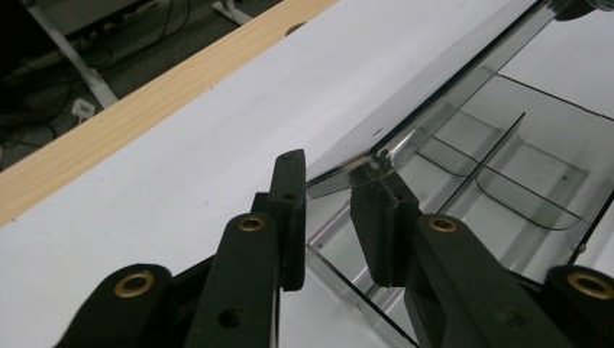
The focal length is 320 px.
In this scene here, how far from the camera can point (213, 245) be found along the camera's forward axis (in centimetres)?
22.1

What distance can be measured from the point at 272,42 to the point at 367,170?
346mm

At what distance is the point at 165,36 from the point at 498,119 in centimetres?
177.1

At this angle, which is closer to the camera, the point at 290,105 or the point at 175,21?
the point at 290,105

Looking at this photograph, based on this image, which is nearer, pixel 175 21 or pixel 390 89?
pixel 390 89

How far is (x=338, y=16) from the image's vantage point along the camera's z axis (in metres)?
0.364

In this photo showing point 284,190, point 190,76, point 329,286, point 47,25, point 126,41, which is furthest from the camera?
point 126,41

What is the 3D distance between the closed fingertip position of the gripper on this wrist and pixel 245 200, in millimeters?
140

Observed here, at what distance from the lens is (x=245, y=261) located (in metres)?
0.062

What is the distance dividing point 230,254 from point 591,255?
227 millimetres

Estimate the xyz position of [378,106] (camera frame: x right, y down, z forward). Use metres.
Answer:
(0.063, -0.060, 0.278)

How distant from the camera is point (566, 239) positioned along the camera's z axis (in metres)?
0.195

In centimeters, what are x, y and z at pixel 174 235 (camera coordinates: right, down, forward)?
(-9.7, 4.5, 22.9)

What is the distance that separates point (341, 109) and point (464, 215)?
134 mm

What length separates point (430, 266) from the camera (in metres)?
0.066

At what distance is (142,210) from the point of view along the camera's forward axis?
245mm

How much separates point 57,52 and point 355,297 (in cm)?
207.8

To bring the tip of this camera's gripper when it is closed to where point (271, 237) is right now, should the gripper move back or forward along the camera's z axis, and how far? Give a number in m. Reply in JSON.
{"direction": "back", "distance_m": 0.042}

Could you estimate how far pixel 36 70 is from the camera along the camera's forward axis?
1.543m

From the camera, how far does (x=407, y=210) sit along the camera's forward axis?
81 millimetres

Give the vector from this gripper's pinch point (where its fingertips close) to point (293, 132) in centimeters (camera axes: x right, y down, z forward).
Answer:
(-2.2, -3.8, 16.0)

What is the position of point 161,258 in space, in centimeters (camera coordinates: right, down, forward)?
(-10.2, 5.9, 22.0)

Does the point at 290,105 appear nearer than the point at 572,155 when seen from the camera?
No

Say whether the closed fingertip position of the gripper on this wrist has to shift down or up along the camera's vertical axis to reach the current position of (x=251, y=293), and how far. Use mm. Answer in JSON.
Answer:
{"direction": "down", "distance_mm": 19}

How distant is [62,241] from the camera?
237 mm

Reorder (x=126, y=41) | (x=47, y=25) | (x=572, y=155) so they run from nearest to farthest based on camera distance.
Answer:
(x=572, y=155) < (x=47, y=25) < (x=126, y=41)

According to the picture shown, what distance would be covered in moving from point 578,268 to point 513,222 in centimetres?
16.3
